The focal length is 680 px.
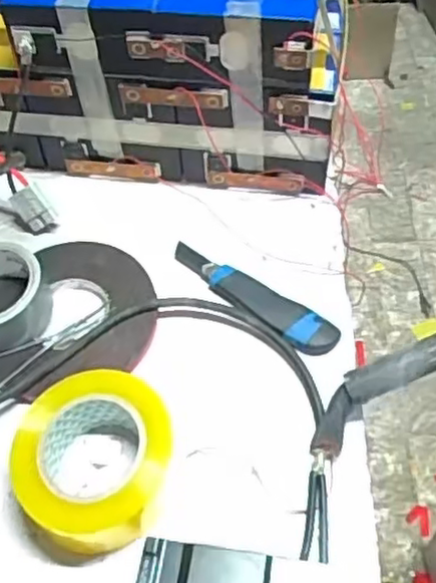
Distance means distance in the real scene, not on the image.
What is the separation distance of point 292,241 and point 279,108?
0.14 meters

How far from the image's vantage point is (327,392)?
2.221ft

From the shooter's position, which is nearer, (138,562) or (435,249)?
(138,562)

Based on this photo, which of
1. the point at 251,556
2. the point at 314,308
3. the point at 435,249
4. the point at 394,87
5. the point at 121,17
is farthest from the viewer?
the point at 394,87

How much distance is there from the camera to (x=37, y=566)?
1.881 feet

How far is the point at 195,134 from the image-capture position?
27.94 inches

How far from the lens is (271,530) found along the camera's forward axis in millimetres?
565

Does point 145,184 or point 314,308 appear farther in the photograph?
point 145,184

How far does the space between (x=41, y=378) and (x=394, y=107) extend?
4.917ft

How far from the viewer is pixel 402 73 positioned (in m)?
1.92

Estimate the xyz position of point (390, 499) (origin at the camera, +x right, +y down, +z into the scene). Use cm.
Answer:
(31.5, 37.1, 129.7)

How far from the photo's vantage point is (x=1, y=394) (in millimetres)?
625

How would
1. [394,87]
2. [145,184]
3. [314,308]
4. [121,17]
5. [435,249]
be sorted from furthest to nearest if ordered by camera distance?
1. [394,87]
2. [435,249]
3. [145,184]
4. [314,308]
5. [121,17]

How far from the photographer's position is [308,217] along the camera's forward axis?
745 millimetres

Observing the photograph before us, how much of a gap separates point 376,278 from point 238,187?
0.88m

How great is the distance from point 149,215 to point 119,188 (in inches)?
2.38

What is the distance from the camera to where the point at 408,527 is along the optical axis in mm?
1273

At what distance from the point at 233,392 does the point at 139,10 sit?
1.186 ft

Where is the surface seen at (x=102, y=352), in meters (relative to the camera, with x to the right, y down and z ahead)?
(-0.109, 0.055, 0.659)

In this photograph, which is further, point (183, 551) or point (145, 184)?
point (145, 184)

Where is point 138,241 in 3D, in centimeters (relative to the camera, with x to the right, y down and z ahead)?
(-8.7, -5.7, 74.4)

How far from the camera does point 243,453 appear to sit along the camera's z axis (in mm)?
611

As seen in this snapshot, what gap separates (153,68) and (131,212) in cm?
17.8
